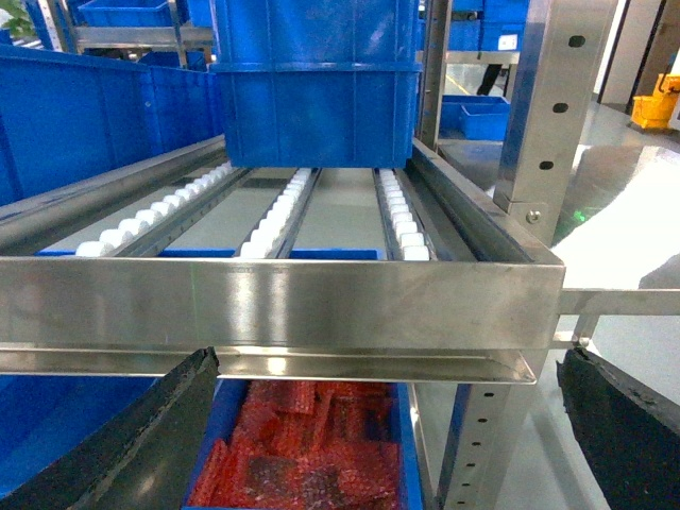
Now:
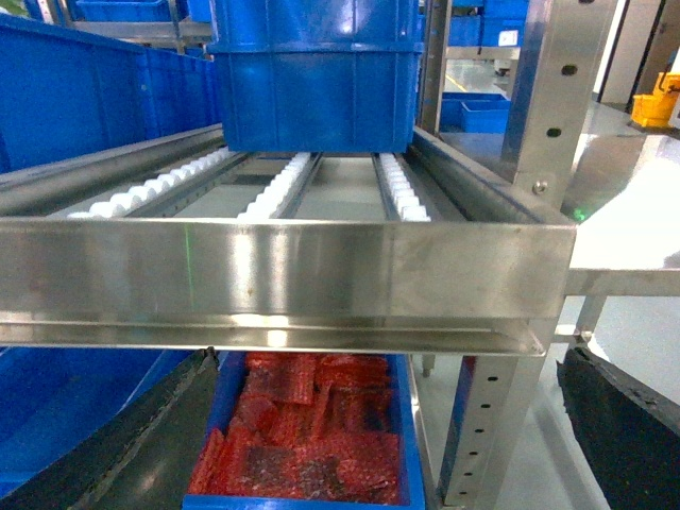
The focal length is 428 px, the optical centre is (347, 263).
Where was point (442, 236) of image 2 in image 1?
[438, 274]
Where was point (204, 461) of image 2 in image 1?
[208, 472]
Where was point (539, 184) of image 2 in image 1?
[532, 213]
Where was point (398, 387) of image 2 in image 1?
[398, 397]
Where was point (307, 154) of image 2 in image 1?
[308, 171]
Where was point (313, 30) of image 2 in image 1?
[314, 49]
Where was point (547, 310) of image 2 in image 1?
[538, 342]
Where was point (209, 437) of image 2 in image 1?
[213, 447]
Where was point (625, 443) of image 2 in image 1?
on the gripper
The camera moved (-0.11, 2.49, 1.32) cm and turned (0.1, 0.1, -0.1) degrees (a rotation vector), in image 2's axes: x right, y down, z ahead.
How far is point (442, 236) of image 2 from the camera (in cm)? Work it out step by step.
In image 1: (438, 274)
Lens distortion: small
Without the rotation = (438, 274) rotated by (-0.1, -0.1, 0.1) degrees = (437, 275)
Parallax in y = 275 − 236 = 39 px
Pixels from centre = 275 − 263 = 12 px
Depth = (focal length × move down − pixels from centre × move ahead) / parallax = (428 × 2.49 − 12 × 1.32) / 39 = (1065.72 − 15.84) / 39 = 1049.88 / 39 = 26.9 cm
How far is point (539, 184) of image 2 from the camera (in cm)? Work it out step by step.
In image 1: (532, 213)
Lens distortion: small
Without the rotation = (532, 213) rotated by (-0.1, -0.1, 0.1) degrees = (531, 214)
Parallax in y = 214 − 184 = 30 px
Pixels from centre = 214 − 263 = -49 px
Depth = (focal length × move down − pixels from centre × move ahead) / parallax = (428 × 2.49 − (-49) × 1.32) / 30 = (1065.72 − (-64.68)) / 30 = 1130.4 / 30 = 37.7 cm
